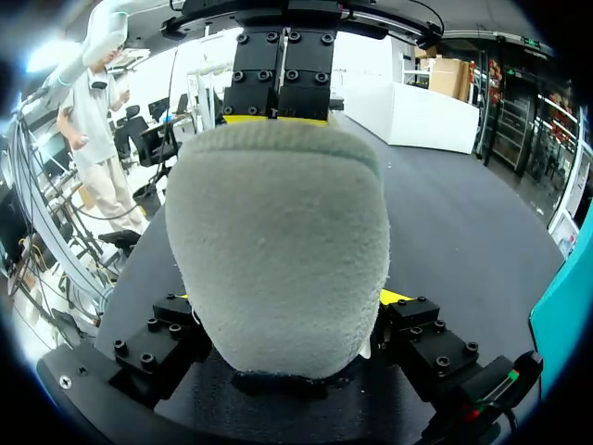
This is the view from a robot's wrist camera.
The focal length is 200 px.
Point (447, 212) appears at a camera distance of 19.2 cm.
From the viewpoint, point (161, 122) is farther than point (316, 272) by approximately 130.4 cm.
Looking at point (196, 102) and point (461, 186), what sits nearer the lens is point (461, 186).
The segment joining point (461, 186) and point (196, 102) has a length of 233.4 cm.
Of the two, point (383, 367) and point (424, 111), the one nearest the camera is point (383, 367).
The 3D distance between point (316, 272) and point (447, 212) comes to 23.2 cm.
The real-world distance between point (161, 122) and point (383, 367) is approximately 209.1 cm.
